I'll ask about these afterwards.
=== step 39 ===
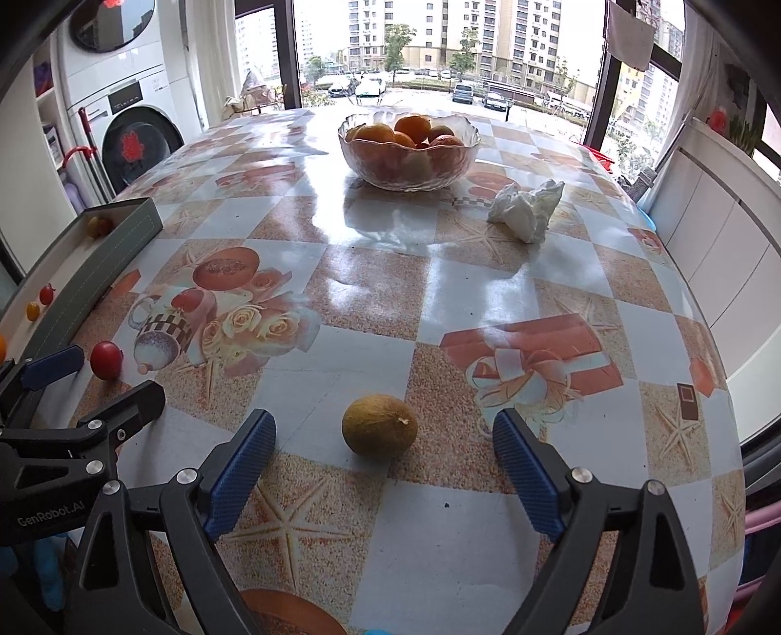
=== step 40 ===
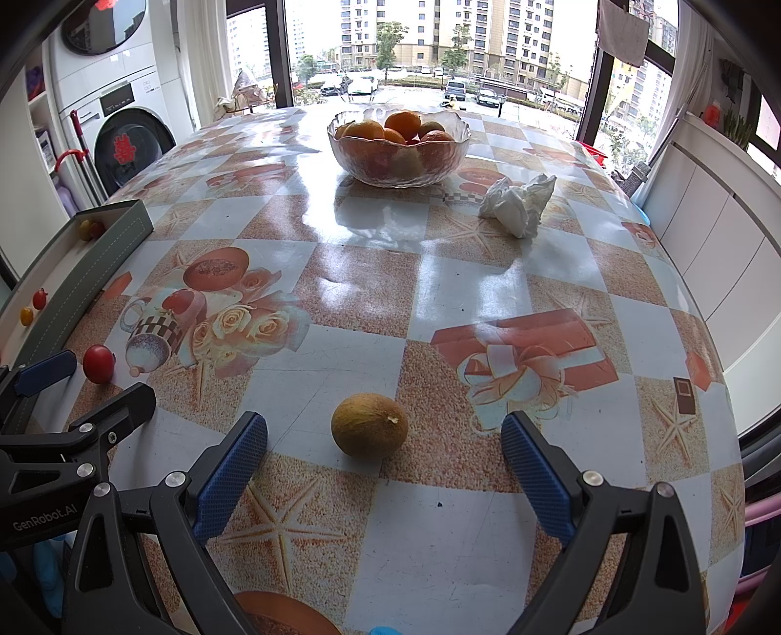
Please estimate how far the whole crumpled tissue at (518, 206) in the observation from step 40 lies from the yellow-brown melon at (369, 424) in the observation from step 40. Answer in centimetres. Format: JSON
{"estimate_cm": 15.6}

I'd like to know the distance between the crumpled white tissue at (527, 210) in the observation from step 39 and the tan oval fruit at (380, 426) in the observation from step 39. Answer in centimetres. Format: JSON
{"estimate_cm": 15.7}

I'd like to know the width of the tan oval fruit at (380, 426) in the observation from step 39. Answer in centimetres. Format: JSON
{"estimate_cm": 2.7}

